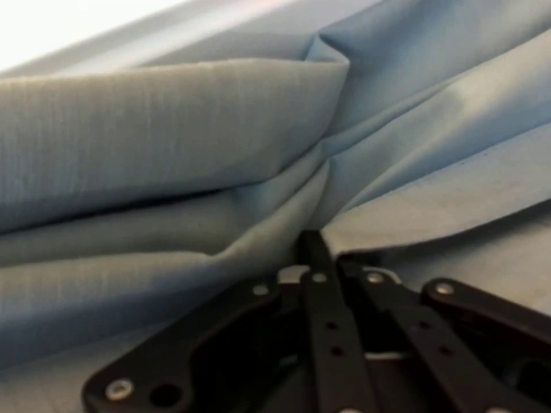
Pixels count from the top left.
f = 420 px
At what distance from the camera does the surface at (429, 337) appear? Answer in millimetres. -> about 95 mm
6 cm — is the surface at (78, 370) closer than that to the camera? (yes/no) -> no
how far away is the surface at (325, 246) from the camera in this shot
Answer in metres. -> about 0.153 m
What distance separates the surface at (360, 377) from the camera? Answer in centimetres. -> about 7.9 cm
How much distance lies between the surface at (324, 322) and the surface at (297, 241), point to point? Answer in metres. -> about 0.067 m
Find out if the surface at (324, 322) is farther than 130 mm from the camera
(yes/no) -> no
